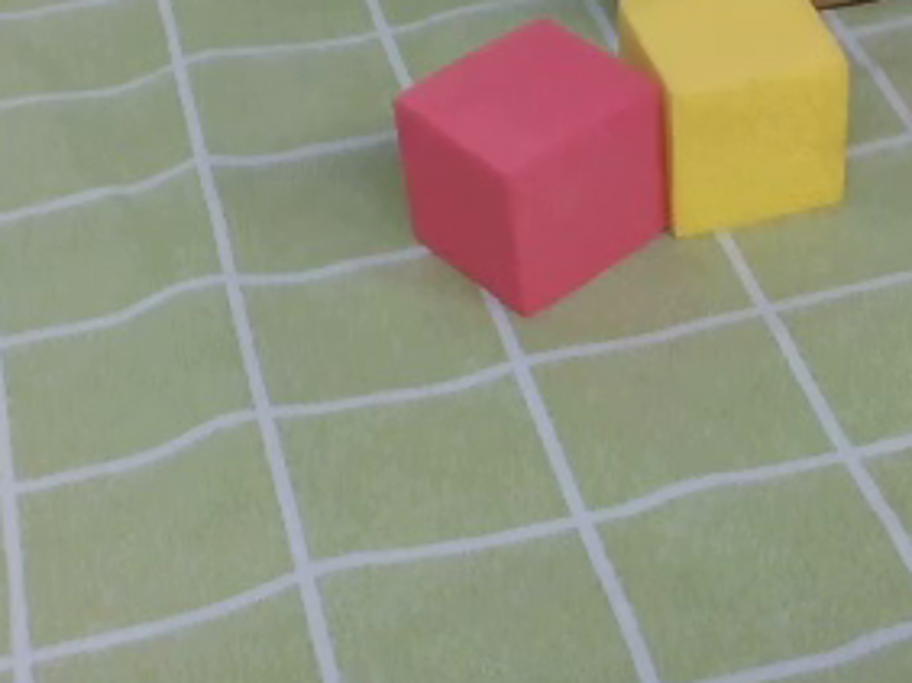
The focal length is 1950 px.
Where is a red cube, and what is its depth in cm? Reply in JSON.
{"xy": [532, 144], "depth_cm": 36.0}
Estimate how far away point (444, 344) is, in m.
0.38
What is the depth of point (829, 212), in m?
0.40
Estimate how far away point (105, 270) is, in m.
0.40
